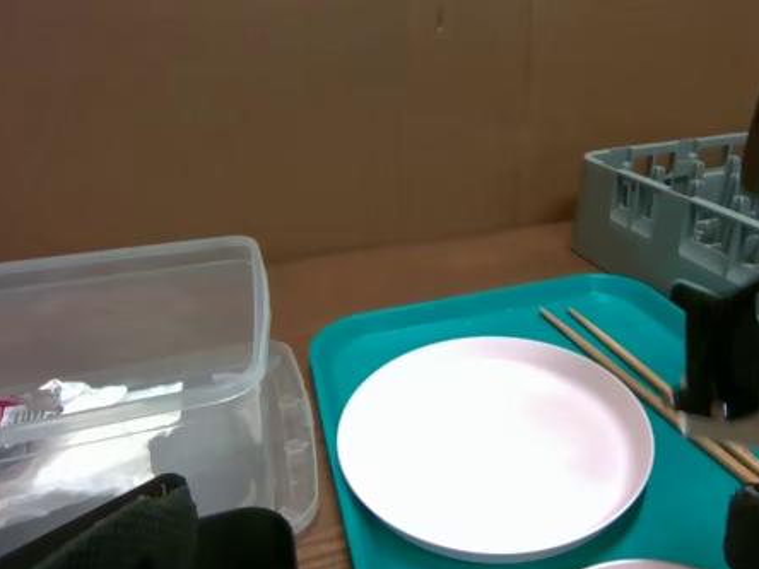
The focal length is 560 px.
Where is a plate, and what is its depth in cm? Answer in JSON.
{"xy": [498, 441], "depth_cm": 34.6}
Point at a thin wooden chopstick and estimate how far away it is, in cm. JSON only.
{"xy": [753, 470], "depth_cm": 32.2}
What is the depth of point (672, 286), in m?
0.482
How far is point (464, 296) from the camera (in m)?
0.485
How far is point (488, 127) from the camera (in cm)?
60.5
